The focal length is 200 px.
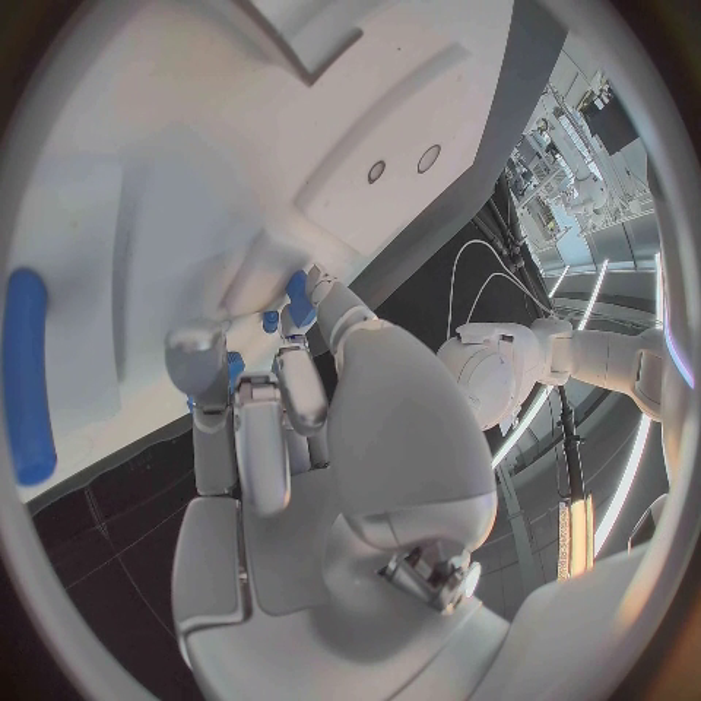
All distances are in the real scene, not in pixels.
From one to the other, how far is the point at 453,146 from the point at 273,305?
0.176 metres

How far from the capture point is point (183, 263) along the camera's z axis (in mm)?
63

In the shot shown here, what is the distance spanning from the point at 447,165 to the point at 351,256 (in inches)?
4.51

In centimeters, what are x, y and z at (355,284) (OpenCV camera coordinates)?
(1.7, -7.2, 26.1)

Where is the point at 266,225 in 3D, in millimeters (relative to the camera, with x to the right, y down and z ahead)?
(-37, -49, 84)

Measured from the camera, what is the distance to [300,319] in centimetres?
12.4

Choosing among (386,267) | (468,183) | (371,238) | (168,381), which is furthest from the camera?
(386,267)

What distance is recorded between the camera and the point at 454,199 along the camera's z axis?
0.757 ft

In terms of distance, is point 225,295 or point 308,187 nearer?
point 308,187

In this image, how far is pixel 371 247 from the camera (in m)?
0.177

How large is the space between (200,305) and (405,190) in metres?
0.154

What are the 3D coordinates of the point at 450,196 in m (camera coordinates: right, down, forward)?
(0.143, -0.166, 0.210)

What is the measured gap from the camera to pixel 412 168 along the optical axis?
10.7cm

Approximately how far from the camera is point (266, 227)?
85mm

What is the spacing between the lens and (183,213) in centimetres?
4.8

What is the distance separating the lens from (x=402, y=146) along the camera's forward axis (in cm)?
8.4

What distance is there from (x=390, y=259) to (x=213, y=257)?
257 mm

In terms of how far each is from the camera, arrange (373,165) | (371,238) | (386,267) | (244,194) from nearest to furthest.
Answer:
(244,194), (373,165), (371,238), (386,267)

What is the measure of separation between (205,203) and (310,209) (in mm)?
50

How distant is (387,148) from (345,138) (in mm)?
26

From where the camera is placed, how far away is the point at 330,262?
15.4cm

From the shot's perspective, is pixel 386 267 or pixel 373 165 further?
pixel 386 267

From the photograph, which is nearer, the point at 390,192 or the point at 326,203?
the point at 326,203
